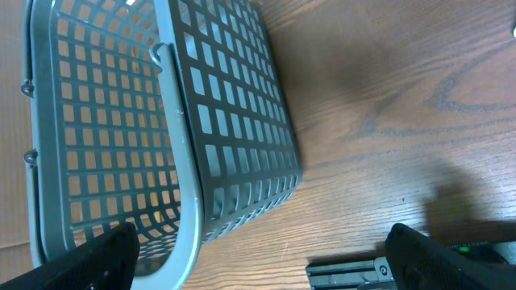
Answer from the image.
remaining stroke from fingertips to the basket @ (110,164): 9 inches
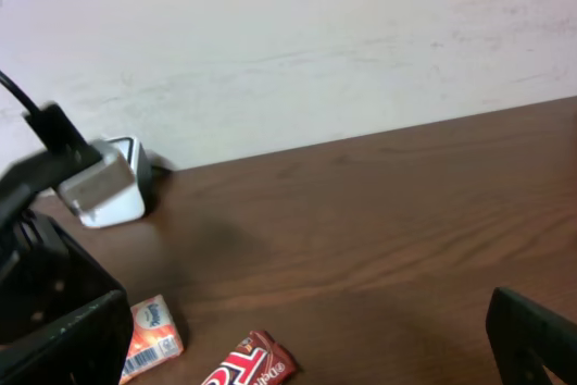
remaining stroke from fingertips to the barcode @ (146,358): 5 inches
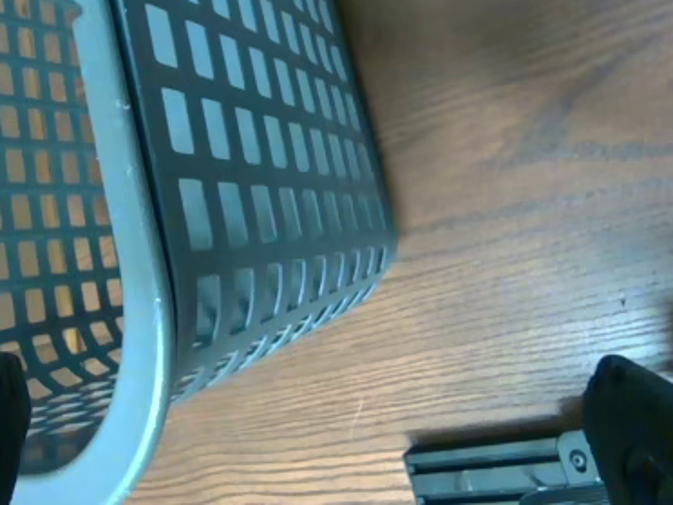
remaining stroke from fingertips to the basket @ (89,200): 12 inches
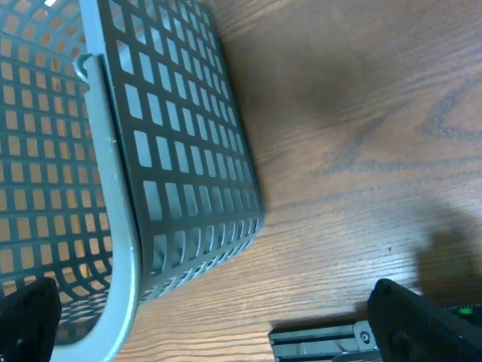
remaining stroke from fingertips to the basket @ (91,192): 12 inches
